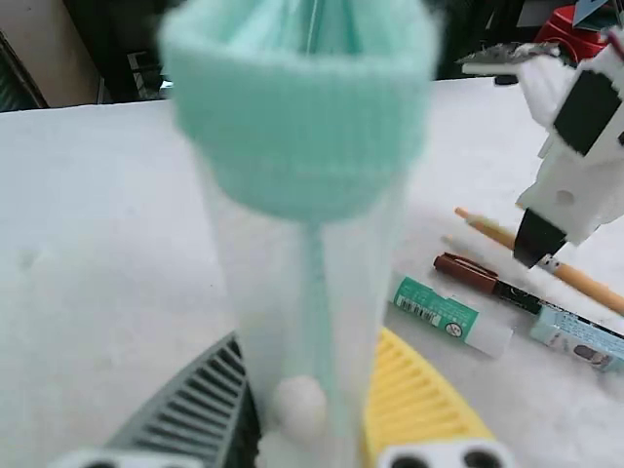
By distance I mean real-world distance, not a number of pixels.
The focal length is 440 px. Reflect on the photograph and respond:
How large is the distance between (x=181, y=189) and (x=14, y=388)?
6.93 inches

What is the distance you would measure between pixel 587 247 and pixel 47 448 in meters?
0.360

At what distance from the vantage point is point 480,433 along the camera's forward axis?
0.111 m

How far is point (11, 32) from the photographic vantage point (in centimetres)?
79.6

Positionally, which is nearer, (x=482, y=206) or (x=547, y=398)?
(x=547, y=398)

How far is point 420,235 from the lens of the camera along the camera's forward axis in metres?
0.325

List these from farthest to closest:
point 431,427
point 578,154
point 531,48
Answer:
point 531,48
point 578,154
point 431,427

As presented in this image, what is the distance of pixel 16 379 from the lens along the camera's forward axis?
0.798 feet

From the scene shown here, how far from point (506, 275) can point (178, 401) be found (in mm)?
246

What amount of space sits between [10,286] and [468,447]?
0.982ft

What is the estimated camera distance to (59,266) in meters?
0.299

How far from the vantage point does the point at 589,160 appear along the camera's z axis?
0.214 metres

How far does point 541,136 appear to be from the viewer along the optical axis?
418 mm

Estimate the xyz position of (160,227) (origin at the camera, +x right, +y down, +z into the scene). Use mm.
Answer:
(-112, -6, 326)

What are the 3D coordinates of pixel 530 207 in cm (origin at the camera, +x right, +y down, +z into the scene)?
(12.4, -1.6, 25.1)

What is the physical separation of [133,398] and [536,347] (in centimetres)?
23.1

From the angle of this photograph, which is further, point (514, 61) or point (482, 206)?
point (482, 206)

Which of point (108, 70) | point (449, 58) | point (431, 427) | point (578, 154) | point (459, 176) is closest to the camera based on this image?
point (431, 427)

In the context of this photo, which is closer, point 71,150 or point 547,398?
point 547,398

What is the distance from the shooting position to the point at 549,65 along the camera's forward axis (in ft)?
0.812

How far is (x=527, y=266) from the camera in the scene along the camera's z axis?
0.278 m

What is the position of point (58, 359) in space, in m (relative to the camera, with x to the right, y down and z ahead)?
(-0.145, 0.071, 0.252)
